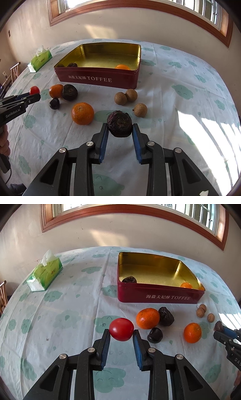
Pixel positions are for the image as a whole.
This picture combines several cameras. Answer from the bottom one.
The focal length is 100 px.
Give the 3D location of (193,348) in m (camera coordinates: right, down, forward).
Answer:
(0.148, 0.091, 0.133)

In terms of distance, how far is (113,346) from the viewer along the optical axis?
145 millimetres

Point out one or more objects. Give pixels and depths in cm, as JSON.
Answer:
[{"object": "red tomato", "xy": [121, 331], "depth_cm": 10.4}, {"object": "tissue pack", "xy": [45, 272], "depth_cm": 22.6}, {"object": "toffee tin", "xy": [159, 297], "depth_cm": 19.4}]

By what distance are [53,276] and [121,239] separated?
481 millimetres

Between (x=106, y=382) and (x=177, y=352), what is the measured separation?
0.434 ft

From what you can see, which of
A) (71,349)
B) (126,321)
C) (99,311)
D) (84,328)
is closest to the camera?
(126,321)

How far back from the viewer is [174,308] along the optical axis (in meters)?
0.198

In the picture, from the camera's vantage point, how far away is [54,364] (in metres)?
0.050

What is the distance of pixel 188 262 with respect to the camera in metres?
0.421

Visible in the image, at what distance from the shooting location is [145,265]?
1.049 feet

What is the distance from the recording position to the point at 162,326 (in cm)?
16.8

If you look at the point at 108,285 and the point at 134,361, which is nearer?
the point at 134,361

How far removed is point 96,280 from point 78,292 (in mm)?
61

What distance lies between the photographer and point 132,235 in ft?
1.654

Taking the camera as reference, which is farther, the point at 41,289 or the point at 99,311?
the point at 41,289

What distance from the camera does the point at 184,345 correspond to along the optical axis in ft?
0.458

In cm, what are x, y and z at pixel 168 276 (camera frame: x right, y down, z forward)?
(16.2, -8.9, 28.6)

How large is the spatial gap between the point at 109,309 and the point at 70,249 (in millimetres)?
670
